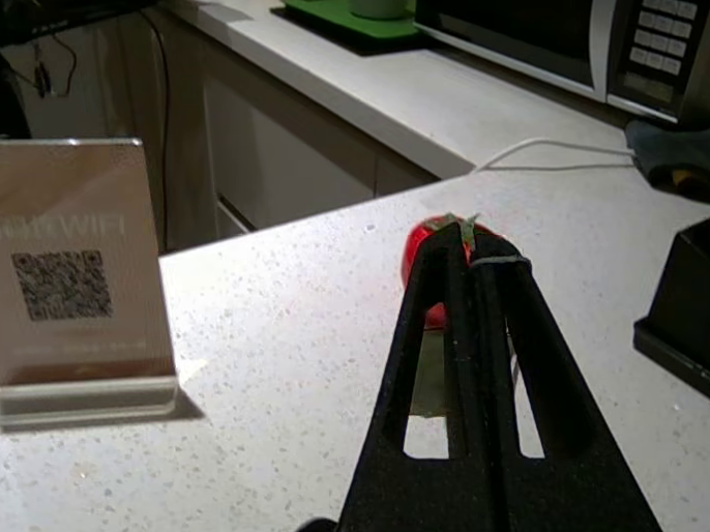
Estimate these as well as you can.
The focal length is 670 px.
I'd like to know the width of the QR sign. 4.5 centimeters
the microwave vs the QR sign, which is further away the microwave
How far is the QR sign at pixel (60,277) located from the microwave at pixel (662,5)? 67.0 centimeters
